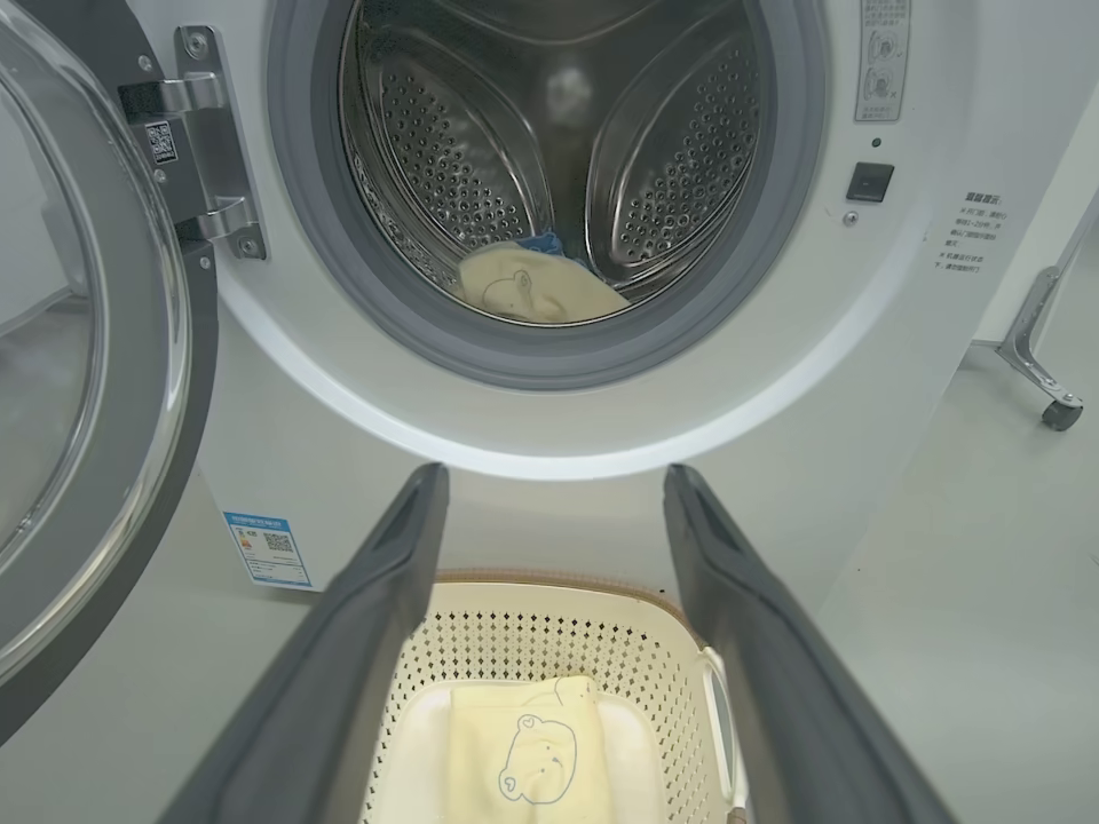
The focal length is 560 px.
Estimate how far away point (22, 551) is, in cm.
25.3
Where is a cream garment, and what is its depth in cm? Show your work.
Location: (528, 757)
Endpoints: (449, 750), (603, 750)
Span in pixels = 603 - 449 = 154 px
Physical span ~ 12.7 cm
Depth = focal length * physical span / span in pixels = 560 * 12.7 / 154 = 46.2 cm
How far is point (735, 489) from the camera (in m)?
0.44
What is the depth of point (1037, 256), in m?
0.94
